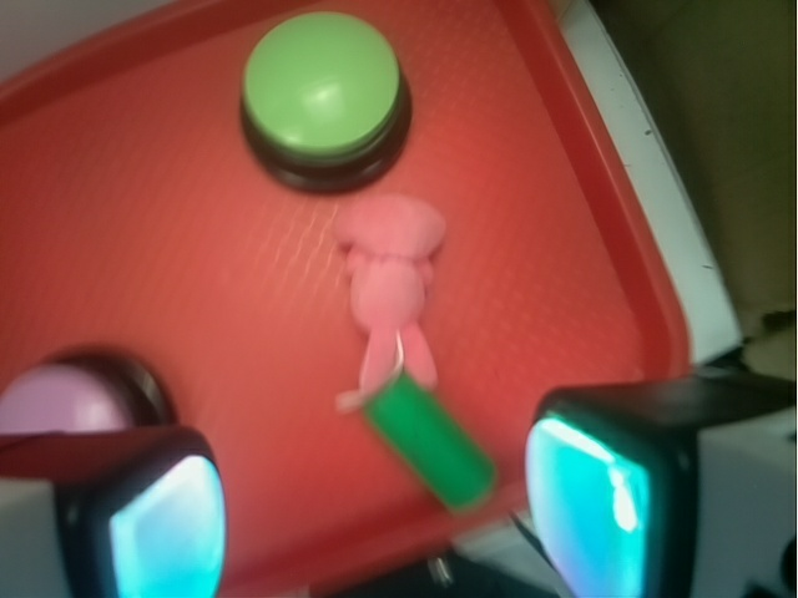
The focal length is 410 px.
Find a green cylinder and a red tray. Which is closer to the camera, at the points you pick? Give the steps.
Green cylinder: at (405, 414), depth ≈ 17.4 cm
Red tray: at (151, 242), depth ≈ 20.7 cm
Comparison: 17.4 < 20.7
Closer to the camera: green cylinder
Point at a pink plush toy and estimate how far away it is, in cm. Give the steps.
Location: (392, 233)
Opposite edges: (385, 196), (409, 372)
Apparent size = √((409 - 385)² + (372 - 196)²) = 178 px
True size ≈ 7.7 cm
Distance from the camera = focal length × true size / apparent size = 410 × 7.7 / 178 = 17.7 cm
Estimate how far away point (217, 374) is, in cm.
20.2
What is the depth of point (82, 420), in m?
0.17
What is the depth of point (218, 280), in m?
0.21
